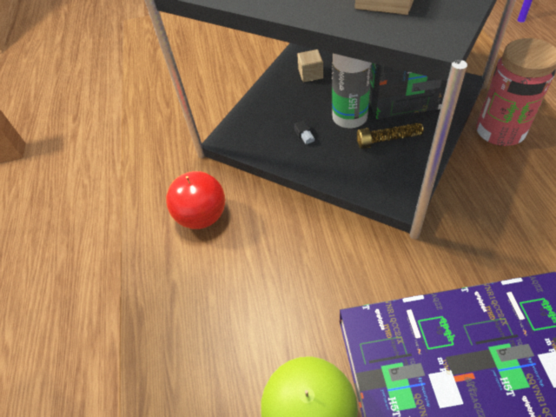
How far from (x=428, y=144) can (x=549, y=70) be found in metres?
0.149

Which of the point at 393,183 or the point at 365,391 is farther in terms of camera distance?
the point at 393,183

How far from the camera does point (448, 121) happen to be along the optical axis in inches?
14.64

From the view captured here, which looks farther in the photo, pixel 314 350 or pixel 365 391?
pixel 314 350

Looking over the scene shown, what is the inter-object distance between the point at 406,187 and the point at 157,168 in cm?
32.8

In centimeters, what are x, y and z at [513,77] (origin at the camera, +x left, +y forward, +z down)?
(-26.3, 50.5, -14.6)

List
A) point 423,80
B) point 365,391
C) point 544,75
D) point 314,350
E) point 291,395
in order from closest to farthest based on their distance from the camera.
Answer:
point 291,395
point 365,391
point 314,350
point 544,75
point 423,80

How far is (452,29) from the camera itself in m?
0.360

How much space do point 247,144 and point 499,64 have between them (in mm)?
319

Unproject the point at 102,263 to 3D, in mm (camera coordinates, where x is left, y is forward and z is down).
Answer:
(500, 1294, 157)

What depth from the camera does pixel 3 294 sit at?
126.3 centimetres

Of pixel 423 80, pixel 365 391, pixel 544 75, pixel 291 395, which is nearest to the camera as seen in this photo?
pixel 291 395

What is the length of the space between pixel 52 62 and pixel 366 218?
187.1 cm

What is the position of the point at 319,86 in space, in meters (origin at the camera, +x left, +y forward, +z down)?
(-0.060, 0.664, -0.179)

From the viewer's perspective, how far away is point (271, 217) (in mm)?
551

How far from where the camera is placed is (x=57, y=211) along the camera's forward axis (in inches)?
56.21

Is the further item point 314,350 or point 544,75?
point 544,75

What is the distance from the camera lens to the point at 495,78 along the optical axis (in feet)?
1.737

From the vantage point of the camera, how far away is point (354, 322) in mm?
428

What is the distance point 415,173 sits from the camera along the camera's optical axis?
0.549 metres

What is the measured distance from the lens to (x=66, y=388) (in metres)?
1.088

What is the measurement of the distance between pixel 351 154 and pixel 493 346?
0.910 feet

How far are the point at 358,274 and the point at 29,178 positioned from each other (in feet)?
4.591
